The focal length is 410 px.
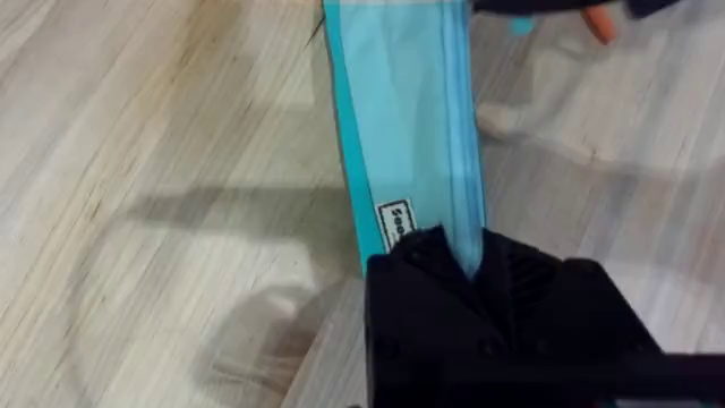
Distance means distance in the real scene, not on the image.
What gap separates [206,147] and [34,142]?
0.306ft

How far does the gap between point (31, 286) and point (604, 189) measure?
1.198ft

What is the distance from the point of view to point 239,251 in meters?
0.247

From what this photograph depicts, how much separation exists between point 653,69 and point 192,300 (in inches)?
14.30

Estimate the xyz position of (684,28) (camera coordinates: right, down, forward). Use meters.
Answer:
(0.253, -0.139, 0.320)

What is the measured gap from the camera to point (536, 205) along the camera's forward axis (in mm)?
283

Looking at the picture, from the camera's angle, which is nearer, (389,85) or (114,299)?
(389,85)

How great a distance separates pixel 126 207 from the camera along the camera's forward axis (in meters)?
0.239

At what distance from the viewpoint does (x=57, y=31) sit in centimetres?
24.2

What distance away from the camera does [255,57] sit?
260 millimetres

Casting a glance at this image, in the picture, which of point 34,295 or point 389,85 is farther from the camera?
point 34,295

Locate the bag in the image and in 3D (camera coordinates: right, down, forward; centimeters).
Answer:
(403, 125), at (2.2, -4.0, 19.9)

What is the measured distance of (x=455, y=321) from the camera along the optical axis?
0.436 ft

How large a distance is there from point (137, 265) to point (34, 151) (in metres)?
0.087

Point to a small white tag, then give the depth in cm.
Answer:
[398,222], 20.1 cm

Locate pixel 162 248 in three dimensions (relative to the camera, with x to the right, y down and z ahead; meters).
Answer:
(-0.114, 0.024, 0.239)

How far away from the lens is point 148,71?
24.8 cm

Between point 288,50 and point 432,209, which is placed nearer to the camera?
point 432,209

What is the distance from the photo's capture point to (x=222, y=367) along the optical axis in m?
0.238
